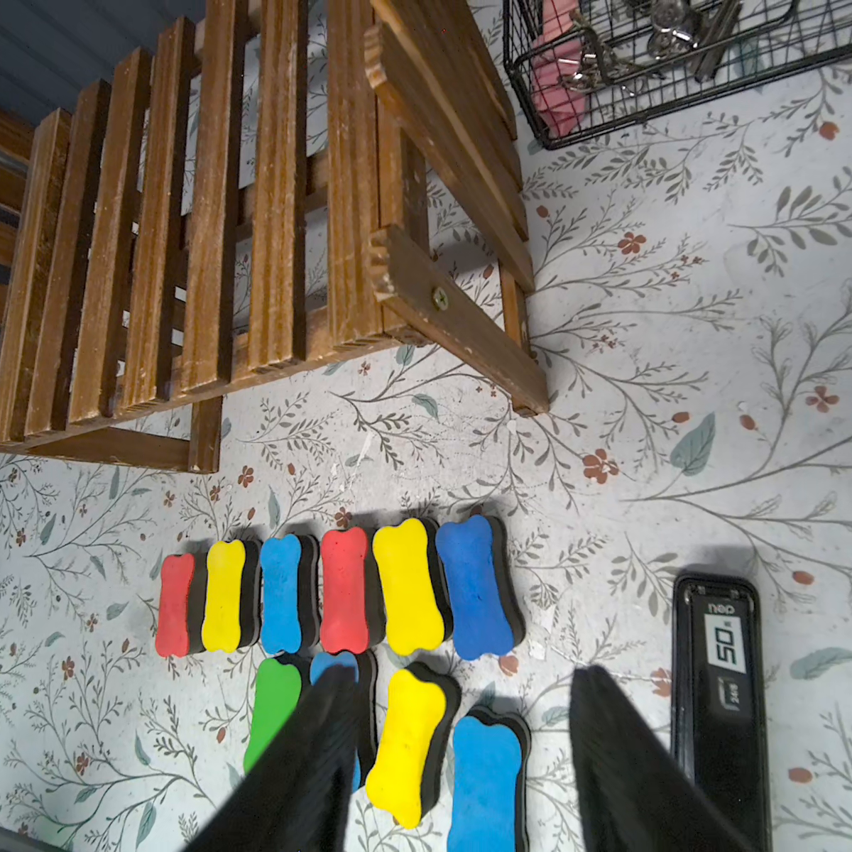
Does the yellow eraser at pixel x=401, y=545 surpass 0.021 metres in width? Yes.
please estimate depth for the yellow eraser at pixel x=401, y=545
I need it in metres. Somewhere near 0.297 metres.
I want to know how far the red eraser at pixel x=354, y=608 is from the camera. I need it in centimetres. 30.2 centimetres.
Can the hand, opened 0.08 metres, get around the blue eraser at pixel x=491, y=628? Yes.
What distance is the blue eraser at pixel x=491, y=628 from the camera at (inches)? It's roughly 10.3 inches from the lens.
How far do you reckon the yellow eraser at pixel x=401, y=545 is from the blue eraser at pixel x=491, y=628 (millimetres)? Best guess: 73 millimetres.
